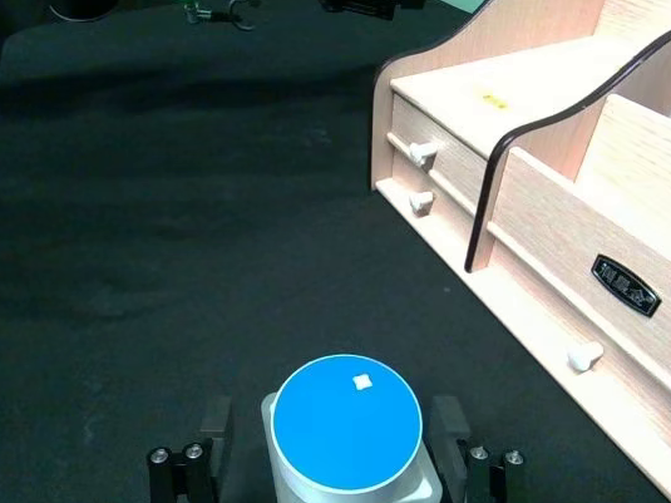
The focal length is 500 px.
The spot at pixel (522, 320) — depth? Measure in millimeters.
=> 272
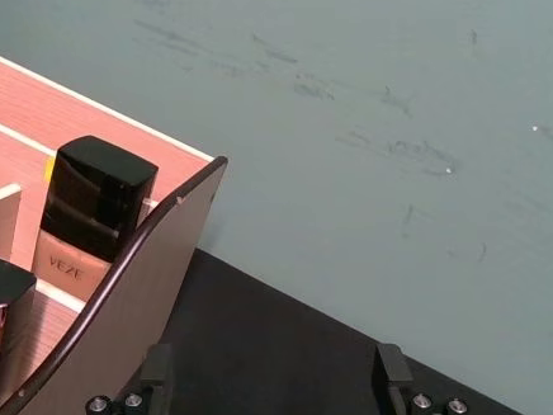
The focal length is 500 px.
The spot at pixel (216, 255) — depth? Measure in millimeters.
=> 458
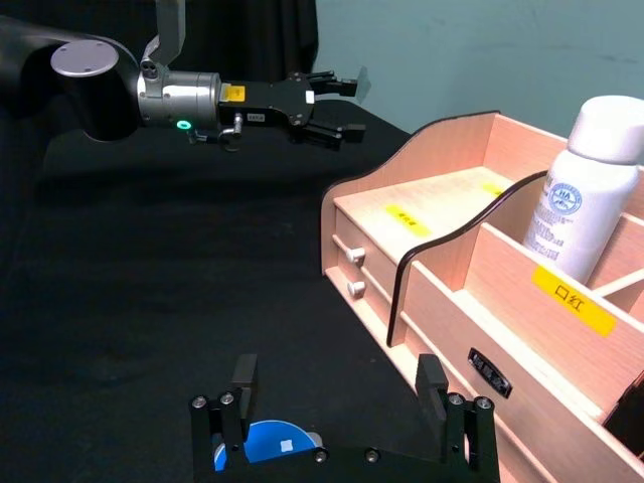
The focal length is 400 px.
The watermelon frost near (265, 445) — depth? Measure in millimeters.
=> 197
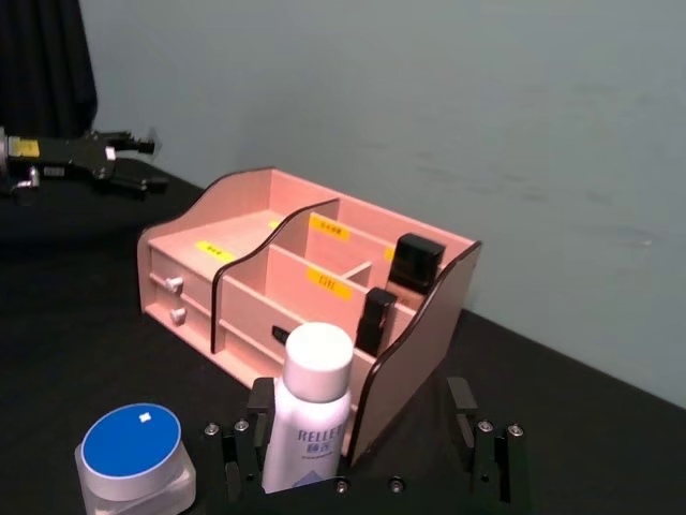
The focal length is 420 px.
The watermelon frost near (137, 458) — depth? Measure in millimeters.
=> 239
